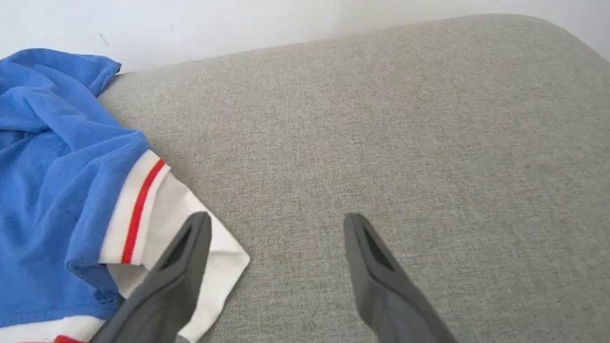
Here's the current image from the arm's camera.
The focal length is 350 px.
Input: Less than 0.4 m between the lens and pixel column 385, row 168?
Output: Yes
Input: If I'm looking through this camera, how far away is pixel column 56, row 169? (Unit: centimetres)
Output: Roughly 22.1 cm.
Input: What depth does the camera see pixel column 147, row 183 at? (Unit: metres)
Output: Depth: 0.204 m.
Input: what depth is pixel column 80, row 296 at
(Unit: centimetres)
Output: Looks like 18.3 cm.
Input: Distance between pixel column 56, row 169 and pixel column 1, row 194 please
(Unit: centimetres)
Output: approx 7.6 cm
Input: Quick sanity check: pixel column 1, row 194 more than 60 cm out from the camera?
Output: No
